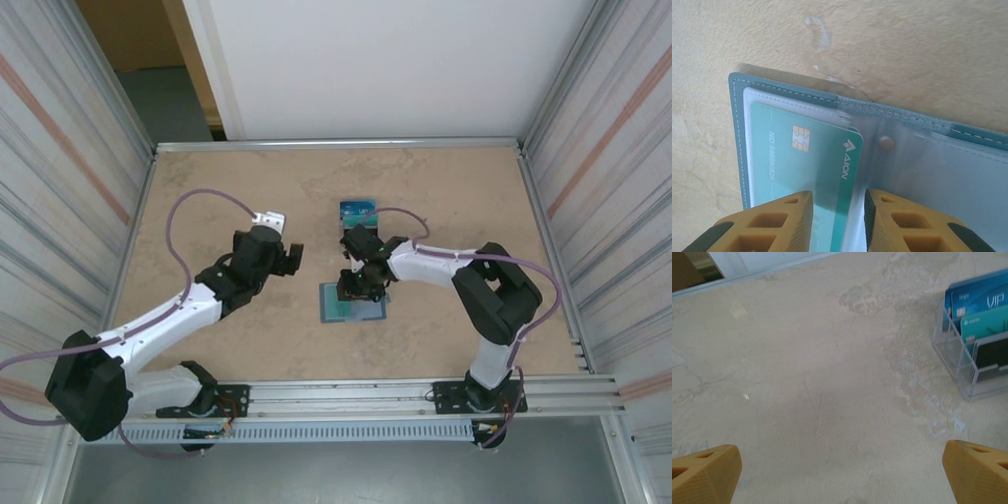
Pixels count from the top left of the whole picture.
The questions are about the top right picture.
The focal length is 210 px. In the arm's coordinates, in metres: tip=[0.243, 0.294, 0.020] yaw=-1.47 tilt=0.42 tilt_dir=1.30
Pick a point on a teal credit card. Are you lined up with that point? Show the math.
Teal credit card: at (803, 152)
Going straight down, the gripper lands at: (840, 199)
Offset right in the picture ≈ -0.017 m
Offset up in the picture ≈ 0.021 m
Picture right, in the arm's axes = (cos(yaw), sin(yaw)) = (cos(-1.47), sin(-1.47)) = (0.101, -0.995)
Picture up, in the arm's axes = (-sin(yaw), cos(yaw)) = (0.995, 0.101)
Move = offset right * picture right + offset up * picture up = -0.017 * (0.101, -0.995) + 0.021 * (0.995, 0.101) = (0.019, 0.019) m
Goal = tip + move = (0.243, 0.294) + (0.019, 0.019) = (0.262, 0.313) m
Length of the move = sqrt(0.019^2 + 0.019^2) = 0.027 m
Lined up (within 0.02 m)? 0.027 >= 0.02, so no
